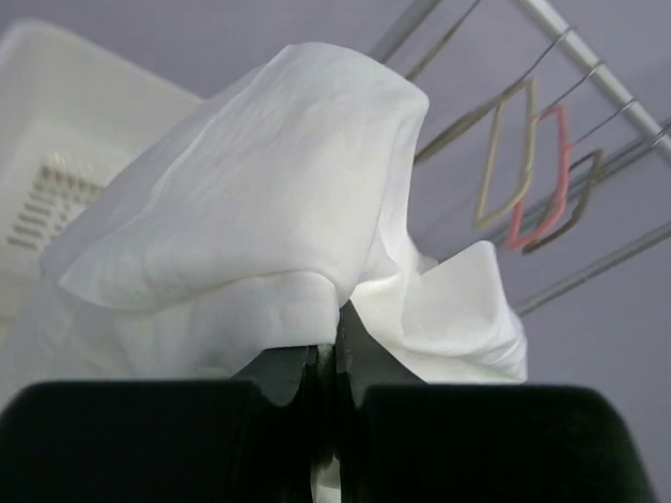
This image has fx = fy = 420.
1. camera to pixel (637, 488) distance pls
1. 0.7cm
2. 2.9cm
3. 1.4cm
2
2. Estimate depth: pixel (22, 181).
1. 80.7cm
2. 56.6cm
2
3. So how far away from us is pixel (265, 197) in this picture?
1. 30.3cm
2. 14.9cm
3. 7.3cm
2
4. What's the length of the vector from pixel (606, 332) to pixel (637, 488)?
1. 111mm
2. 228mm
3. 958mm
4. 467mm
3
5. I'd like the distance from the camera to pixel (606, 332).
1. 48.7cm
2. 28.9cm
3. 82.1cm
3
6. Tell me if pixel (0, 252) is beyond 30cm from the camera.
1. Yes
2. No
1
